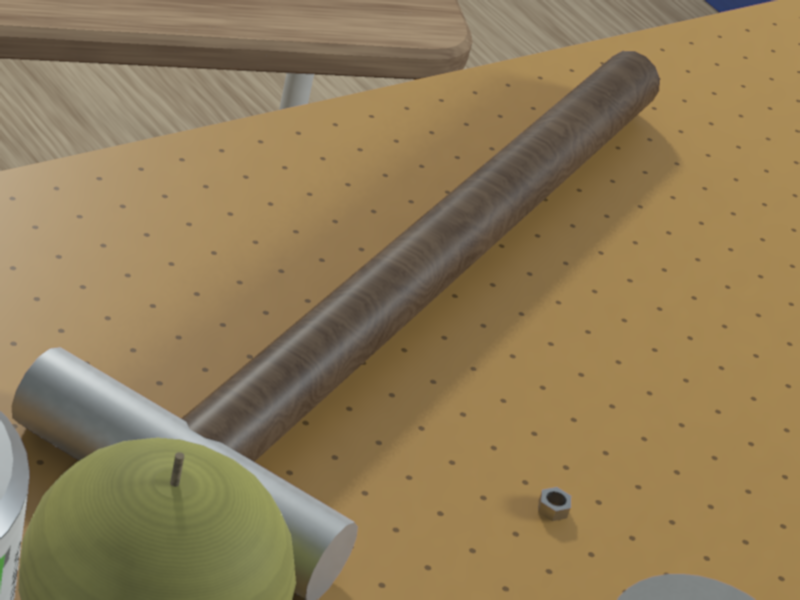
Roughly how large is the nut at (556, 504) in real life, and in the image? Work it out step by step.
Actual size ≈ 1.0 cm
Opposite edges: (538, 504), (570, 504)
Size in the image = 570 − 538 = 32 px
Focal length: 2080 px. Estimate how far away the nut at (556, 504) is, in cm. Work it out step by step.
Depth = focal length × actual size / size in the image = 2080 × 1.0 / 32 = 65.0 cm
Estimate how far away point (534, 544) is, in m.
0.654
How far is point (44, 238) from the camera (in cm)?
72.2
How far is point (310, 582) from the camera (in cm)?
60.2
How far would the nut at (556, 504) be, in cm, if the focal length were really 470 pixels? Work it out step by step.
Depth = focal length × actual size / size in the image = 470 × 1.0 / 32 = 14.7 cm
